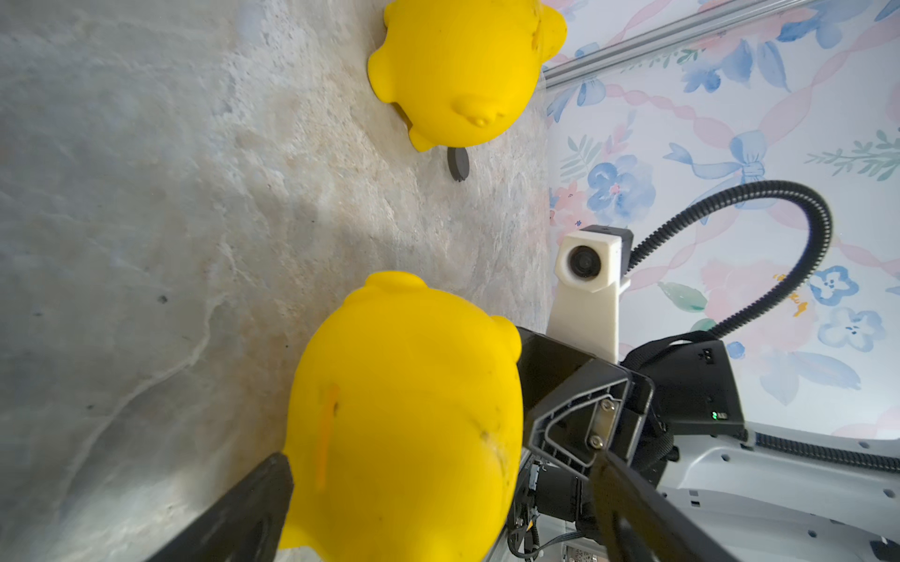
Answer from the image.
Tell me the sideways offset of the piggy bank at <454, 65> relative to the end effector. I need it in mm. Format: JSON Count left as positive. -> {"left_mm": -7}
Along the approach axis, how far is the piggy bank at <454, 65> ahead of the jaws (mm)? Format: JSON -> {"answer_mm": 146}
